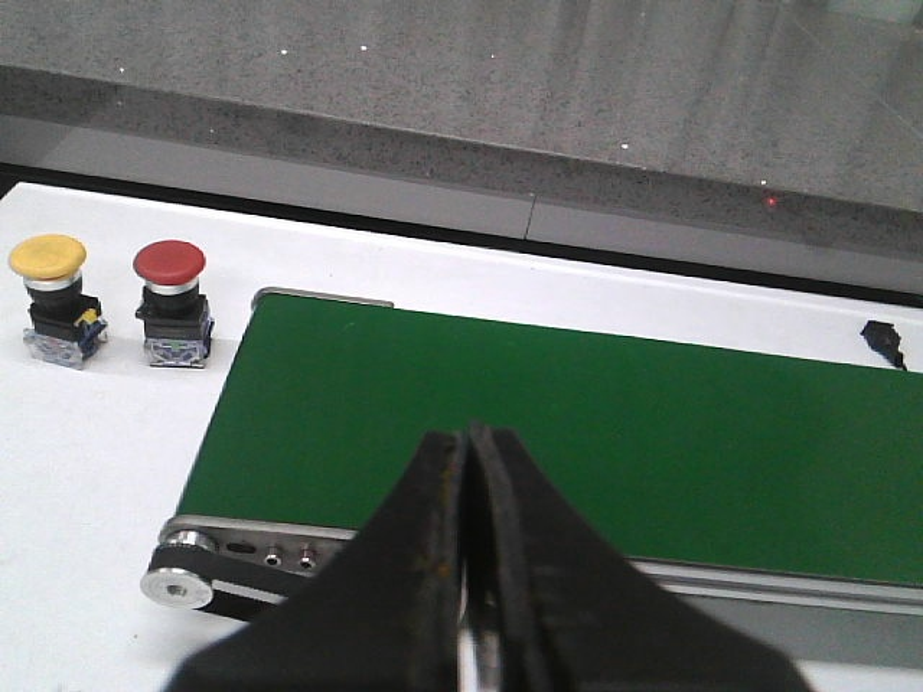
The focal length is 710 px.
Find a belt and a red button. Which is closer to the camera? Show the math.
Belt: pixel (577, 434), depth ≈ 36.1 cm
Red button: pixel (173, 302), depth ≈ 41.6 cm
Comparison: 36.1 < 41.6
Closer to the camera: belt
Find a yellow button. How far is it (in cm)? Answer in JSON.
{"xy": [52, 296], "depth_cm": 40.5}
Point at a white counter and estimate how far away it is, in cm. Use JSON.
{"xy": [103, 462], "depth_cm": 38.7}
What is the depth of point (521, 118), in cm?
58.3
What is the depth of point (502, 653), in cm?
7.4
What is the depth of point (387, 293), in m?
0.535
